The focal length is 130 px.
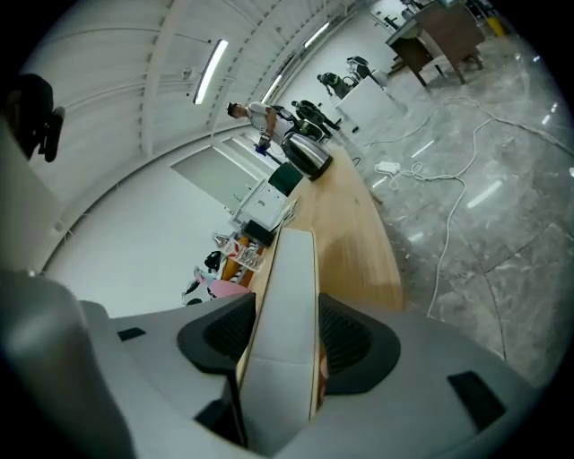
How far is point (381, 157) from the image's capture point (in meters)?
0.97

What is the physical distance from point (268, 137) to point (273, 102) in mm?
4464

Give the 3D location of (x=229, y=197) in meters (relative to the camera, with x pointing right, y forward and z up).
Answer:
(-1.165, 2.695, 0.632)

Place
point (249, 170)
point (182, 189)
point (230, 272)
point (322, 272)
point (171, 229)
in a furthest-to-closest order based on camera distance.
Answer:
point (249, 170), point (182, 189), point (171, 229), point (230, 272), point (322, 272)

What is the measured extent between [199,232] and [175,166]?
1.68 meters

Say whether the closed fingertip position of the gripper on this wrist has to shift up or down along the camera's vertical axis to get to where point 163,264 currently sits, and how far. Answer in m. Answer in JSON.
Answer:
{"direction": "down", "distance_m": 0.434}

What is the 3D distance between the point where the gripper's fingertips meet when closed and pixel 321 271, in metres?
0.13

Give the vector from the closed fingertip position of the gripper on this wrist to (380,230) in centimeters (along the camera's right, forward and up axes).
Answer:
(13.4, 5.1, 4.9)

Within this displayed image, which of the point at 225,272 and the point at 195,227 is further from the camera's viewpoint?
the point at 195,227

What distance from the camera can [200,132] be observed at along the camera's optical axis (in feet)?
8.84

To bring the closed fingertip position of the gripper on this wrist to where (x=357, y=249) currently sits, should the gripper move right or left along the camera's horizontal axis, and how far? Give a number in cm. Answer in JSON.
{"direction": "right", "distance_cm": 10.9}

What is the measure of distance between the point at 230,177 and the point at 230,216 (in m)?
1.21

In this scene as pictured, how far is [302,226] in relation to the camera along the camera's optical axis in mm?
399

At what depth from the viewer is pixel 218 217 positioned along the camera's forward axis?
7.334ft

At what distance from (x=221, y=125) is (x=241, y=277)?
174.03 inches

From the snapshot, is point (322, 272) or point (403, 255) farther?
point (403, 255)

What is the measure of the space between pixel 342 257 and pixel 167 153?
3.63m

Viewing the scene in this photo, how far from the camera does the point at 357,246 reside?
18.0cm

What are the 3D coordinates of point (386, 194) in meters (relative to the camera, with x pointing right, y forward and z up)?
(0.651, 0.735, 0.216)

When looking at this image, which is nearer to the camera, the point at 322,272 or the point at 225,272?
the point at 322,272

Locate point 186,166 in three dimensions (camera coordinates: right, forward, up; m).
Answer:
(-2.106, 2.404, 1.329)

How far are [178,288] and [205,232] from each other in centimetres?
92.6

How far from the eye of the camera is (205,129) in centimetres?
284.7

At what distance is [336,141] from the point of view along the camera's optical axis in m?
2.78

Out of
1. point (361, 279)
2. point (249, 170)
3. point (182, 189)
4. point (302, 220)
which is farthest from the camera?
point (249, 170)

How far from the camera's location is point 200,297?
1162 mm

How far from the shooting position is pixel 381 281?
0.392 feet
